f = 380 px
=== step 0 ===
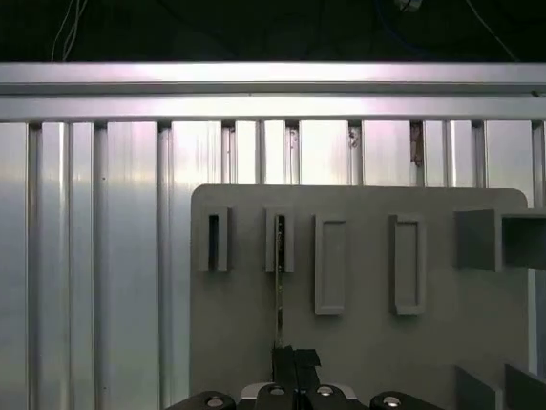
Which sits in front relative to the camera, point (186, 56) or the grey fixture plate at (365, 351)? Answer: the grey fixture plate at (365, 351)
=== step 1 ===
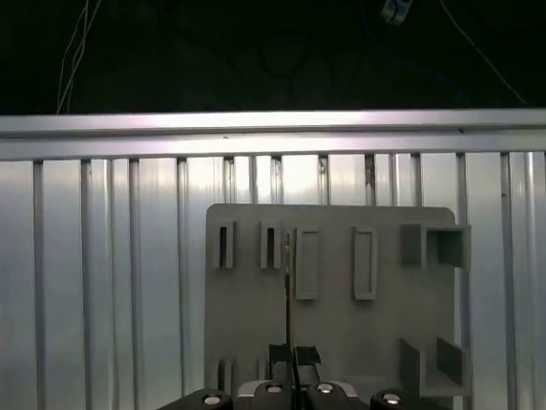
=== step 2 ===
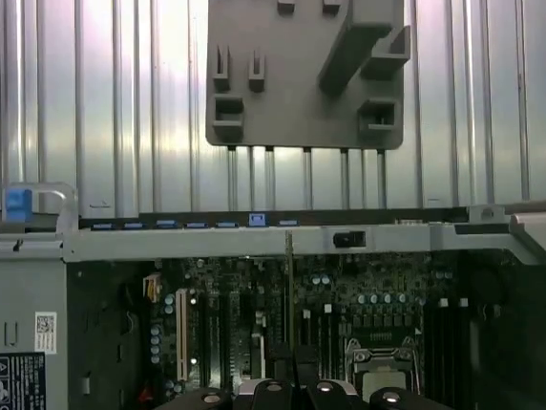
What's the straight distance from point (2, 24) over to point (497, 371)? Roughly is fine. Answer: I'd say 24 inches.
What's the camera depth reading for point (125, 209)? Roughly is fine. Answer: It's roughly 15 inches from the lens.
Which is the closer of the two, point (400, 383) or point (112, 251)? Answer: point (112, 251)
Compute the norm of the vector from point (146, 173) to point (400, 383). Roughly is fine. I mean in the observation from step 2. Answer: About 13 inches apart.
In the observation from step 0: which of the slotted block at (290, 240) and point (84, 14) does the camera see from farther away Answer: I'd go with point (84, 14).
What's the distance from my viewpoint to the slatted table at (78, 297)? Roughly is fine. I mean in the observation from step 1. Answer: Its depth is about 12 inches.
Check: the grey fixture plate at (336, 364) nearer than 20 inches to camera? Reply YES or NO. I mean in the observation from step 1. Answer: YES
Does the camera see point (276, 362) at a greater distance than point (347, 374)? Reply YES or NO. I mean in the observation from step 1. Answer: NO
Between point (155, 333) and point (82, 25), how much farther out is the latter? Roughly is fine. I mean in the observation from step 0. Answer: Point (82, 25) sits 33 inches further back.
